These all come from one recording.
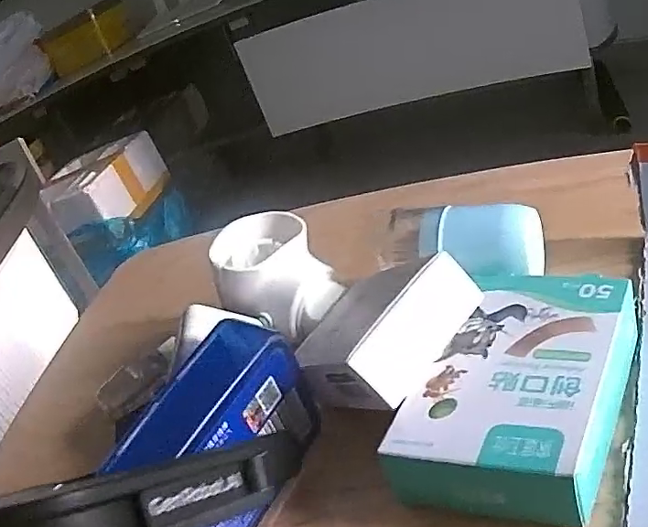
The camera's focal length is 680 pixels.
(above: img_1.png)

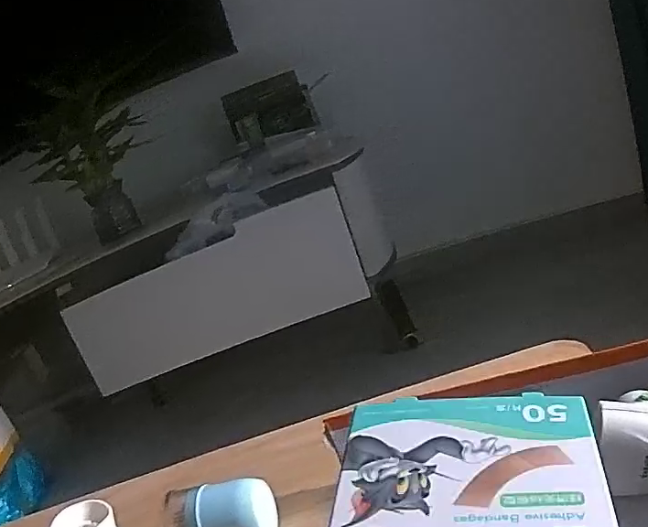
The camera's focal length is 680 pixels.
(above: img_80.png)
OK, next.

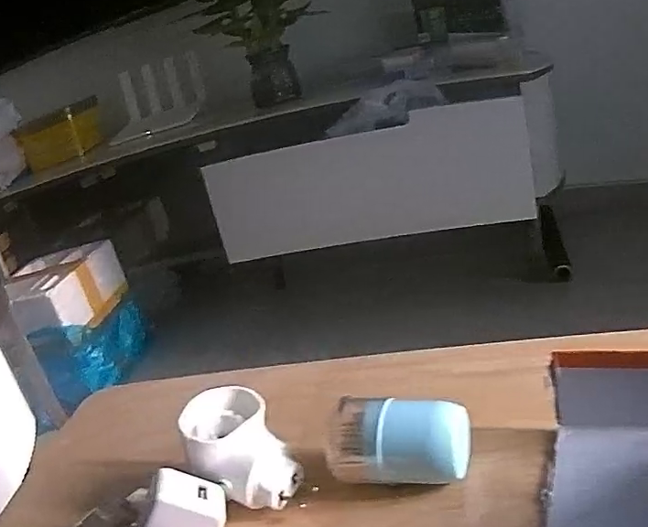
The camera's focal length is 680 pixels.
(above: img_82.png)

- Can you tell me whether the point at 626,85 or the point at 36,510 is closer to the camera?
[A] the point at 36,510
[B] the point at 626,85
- A
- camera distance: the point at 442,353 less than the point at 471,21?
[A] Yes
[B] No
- A
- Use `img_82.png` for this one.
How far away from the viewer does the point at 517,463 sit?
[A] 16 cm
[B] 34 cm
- B
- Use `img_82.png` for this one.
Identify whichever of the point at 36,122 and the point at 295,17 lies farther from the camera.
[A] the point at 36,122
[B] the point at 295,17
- A
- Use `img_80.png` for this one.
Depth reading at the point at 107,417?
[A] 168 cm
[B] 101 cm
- A
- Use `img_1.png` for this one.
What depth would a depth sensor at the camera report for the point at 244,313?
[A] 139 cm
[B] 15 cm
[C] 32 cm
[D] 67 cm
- C
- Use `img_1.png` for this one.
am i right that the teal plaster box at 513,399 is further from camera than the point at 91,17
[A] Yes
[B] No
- B
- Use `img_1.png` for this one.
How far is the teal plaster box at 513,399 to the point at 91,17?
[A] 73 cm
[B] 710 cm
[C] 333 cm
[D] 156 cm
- D
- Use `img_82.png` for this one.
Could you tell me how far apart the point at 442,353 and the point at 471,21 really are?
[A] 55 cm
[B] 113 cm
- B
